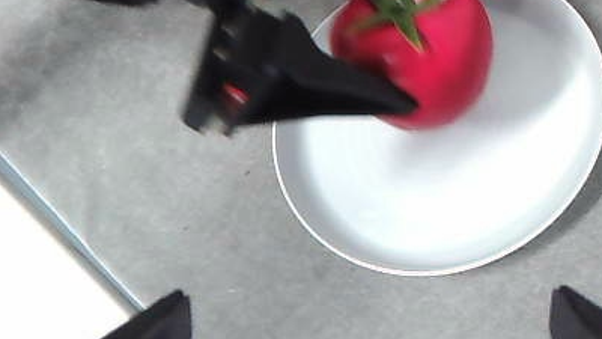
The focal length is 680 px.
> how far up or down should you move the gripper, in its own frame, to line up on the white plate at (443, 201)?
Down 8.5 cm.
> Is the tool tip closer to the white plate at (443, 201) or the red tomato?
The red tomato.
